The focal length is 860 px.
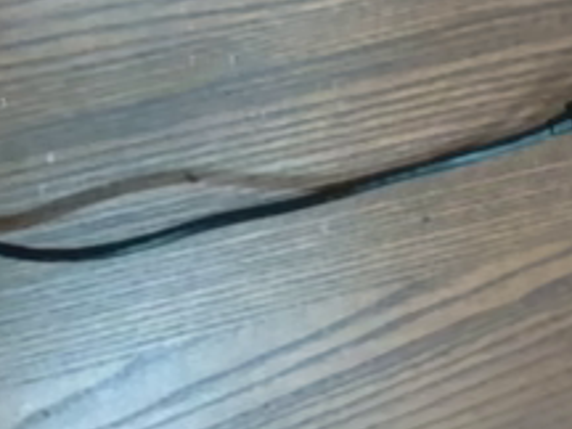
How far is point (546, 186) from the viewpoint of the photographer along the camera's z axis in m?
0.327

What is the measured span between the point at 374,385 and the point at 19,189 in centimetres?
15.7

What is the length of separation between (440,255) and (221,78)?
0.109 metres

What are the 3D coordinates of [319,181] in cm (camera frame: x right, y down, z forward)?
(1.0, -1.1, 29.8)

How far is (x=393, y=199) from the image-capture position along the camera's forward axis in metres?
0.309

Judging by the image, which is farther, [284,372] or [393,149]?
[284,372]

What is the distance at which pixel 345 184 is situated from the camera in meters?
0.301

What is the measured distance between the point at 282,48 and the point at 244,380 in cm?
12.2

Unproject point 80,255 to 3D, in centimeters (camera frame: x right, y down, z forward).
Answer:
(-6.9, 1.4, 28.2)

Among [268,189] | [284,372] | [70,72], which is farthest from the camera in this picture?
[284,372]

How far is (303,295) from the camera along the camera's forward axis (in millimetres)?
313

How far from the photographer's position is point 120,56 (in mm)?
262

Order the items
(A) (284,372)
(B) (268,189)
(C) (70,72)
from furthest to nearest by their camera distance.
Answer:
(A) (284,372) > (B) (268,189) > (C) (70,72)

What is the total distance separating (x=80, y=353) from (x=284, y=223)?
85mm

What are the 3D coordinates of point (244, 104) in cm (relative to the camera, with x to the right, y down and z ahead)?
(-1.4, -3.5, 28.0)

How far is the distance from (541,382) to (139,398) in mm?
167

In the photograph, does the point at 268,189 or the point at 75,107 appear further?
the point at 268,189

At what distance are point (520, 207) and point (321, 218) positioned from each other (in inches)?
3.00

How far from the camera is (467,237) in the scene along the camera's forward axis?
12.80 inches

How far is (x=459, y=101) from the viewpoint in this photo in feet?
0.993

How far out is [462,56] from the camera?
29.7cm

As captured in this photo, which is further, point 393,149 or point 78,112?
point 393,149

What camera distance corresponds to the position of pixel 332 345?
12.82 inches
